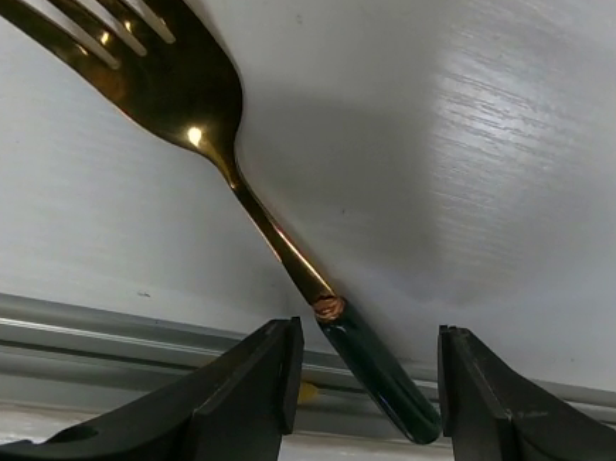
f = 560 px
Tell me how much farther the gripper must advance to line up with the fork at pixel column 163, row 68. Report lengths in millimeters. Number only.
7
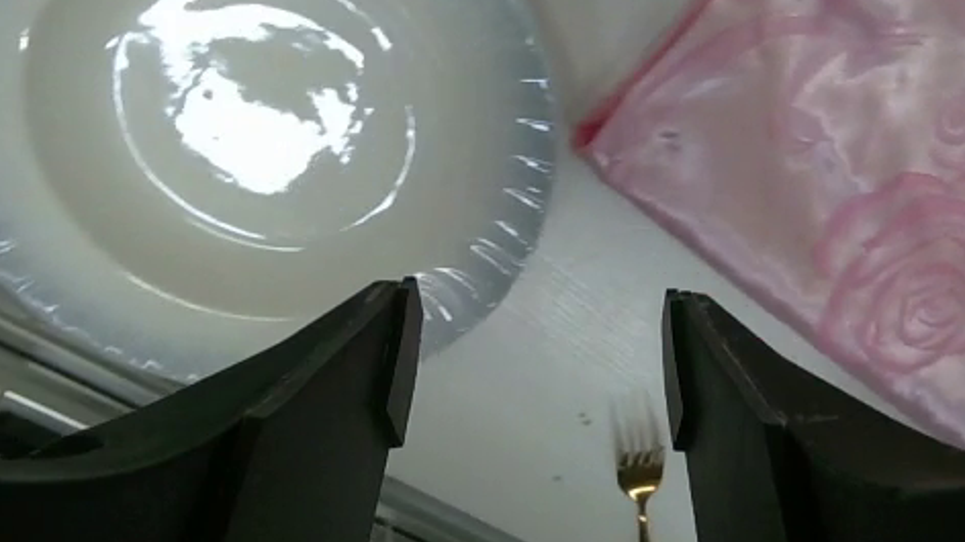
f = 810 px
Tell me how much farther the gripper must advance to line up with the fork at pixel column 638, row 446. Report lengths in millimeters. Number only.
83
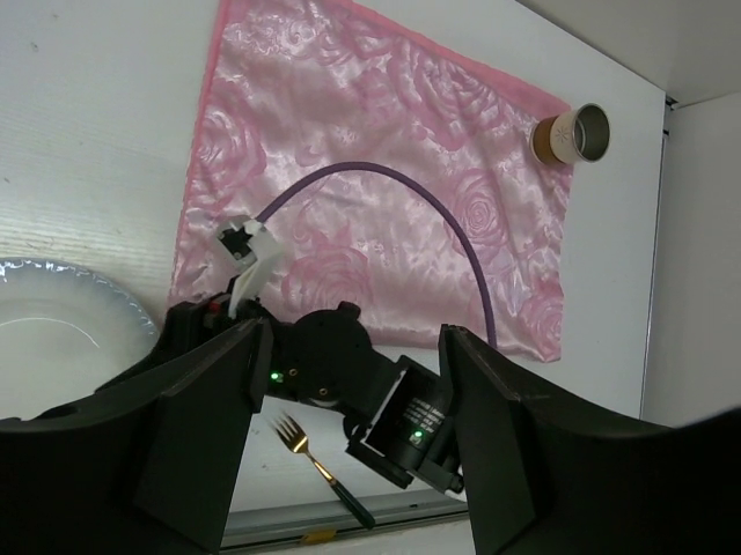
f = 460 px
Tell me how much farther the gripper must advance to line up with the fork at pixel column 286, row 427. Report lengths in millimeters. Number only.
108
